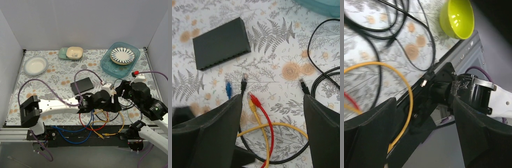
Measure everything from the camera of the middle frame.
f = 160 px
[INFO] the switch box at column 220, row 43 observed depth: 16.5 in
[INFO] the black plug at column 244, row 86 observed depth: 15.7 in
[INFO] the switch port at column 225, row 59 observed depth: 16.6 in
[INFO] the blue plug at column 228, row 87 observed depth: 15.9 in
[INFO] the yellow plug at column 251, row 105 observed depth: 14.9 in
